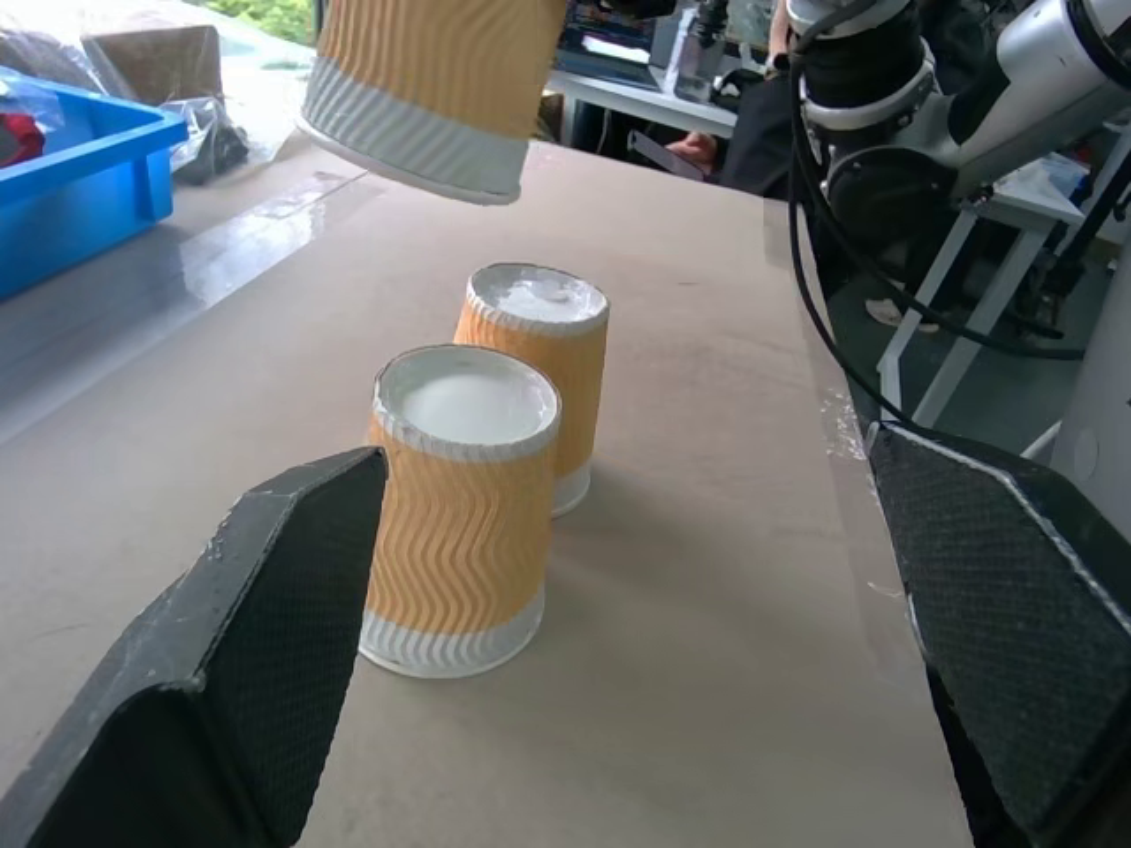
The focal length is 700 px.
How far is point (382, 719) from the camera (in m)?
0.201
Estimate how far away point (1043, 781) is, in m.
0.065
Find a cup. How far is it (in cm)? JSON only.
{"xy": [465, 419], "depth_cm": 20.1}
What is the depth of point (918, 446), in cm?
9.0
